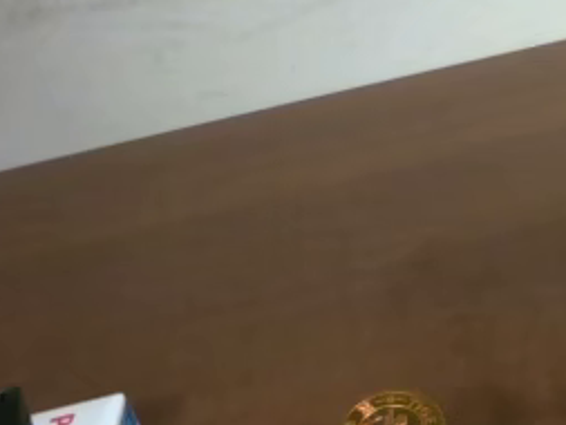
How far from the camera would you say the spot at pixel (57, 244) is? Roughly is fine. about 52 centimeters
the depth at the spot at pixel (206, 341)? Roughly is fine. about 39 centimeters
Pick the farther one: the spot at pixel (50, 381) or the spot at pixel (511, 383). the spot at pixel (50, 381)
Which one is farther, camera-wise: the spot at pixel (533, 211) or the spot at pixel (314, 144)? the spot at pixel (314, 144)
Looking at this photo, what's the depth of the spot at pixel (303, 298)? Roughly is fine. about 40 centimeters
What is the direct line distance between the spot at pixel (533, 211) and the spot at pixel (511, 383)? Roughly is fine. about 13 centimeters
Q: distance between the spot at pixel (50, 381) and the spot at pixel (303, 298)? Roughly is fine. about 14 centimeters
